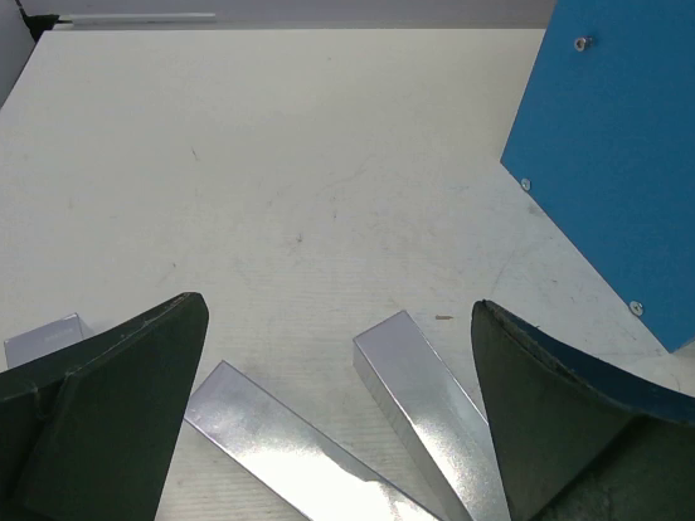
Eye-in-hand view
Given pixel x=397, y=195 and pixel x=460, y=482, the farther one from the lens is pixel x=397, y=195.
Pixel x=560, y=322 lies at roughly 0.344m from the camera.
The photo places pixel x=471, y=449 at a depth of 0.258m.
